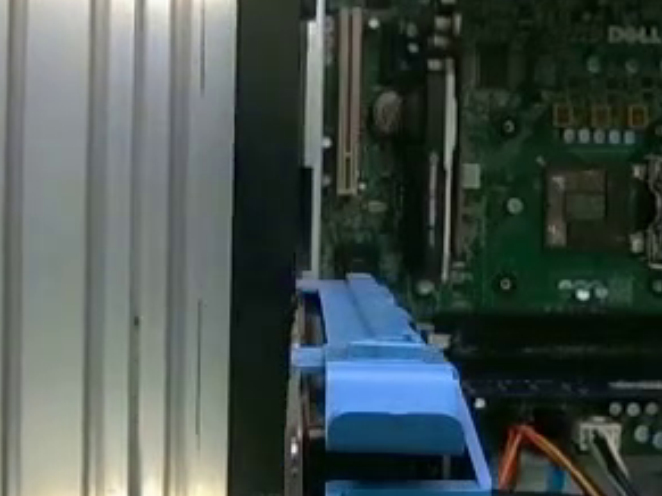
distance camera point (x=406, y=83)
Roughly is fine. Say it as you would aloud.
forty-two centimetres
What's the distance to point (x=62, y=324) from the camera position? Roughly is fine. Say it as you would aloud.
forty-four centimetres
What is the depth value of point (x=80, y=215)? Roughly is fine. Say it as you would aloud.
forty-four centimetres
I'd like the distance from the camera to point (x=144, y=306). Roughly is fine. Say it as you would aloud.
forty-four centimetres
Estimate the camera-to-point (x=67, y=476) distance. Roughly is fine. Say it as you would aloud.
forty-four centimetres
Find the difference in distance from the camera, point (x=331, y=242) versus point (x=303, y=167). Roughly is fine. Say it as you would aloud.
sixteen centimetres
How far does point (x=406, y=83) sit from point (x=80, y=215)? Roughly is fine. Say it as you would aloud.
seventeen centimetres
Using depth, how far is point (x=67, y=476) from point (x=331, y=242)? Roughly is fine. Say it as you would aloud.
seventeen centimetres
